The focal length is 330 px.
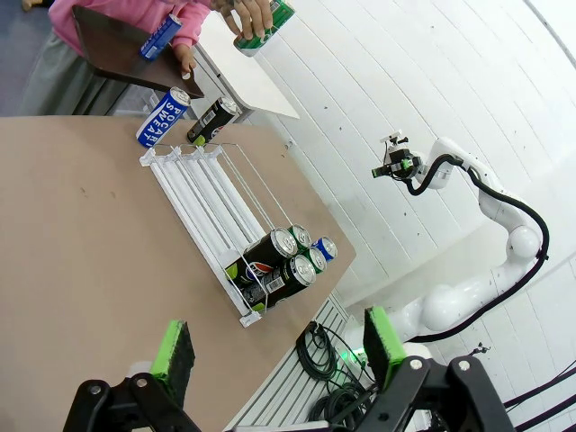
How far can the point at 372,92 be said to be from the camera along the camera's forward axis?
195.4 centimetres

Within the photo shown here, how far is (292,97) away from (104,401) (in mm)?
2286

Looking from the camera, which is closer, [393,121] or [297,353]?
[297,353]

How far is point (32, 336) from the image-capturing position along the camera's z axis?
280 mm

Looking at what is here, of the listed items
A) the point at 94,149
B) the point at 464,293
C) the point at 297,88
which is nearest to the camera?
the point at 94,149

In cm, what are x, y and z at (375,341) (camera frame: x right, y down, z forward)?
(3.5, 4.9, 12.2)

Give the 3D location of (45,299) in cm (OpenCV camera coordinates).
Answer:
(-30.2, 9.9, 31.8)

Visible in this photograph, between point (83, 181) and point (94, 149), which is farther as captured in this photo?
point (94, 149)

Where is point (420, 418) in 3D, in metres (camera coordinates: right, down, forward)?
(0.482, 0.719, 0.962)

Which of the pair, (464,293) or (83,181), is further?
(464,293)

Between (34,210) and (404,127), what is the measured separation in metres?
1.983

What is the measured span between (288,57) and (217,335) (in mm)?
2098

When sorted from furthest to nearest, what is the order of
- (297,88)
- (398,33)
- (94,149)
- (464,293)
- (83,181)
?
(297,88)
(398,33)
(464,293)
(94,149)
(83,181)

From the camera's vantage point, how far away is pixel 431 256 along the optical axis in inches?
77.43

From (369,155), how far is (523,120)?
106.1 cm

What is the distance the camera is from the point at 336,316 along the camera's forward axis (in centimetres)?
112.0

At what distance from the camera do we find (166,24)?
656 mm

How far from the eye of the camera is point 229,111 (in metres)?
0.704

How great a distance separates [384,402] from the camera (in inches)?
3.29

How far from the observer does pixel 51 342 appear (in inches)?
11.68

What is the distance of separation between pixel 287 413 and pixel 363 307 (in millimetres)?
1619

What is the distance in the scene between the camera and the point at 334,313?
3.658 ft

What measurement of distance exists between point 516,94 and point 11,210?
91.40 inches
